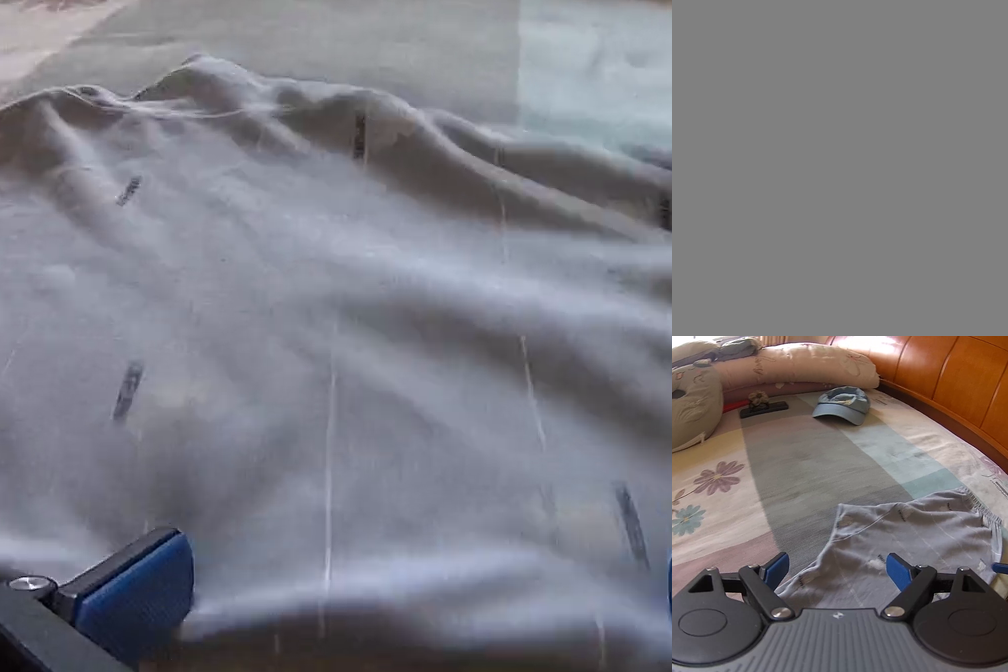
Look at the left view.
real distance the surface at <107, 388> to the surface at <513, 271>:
117 millimetres.
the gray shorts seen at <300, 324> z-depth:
197 millimetres.
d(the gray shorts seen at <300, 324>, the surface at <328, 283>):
18 millimetres.
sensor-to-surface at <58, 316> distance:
200 millimetres.
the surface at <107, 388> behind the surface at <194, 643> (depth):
46 millimetres.
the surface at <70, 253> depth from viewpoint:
221 millimetres.
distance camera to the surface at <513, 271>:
210 millimetres.
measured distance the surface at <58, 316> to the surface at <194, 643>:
105 millimetres.
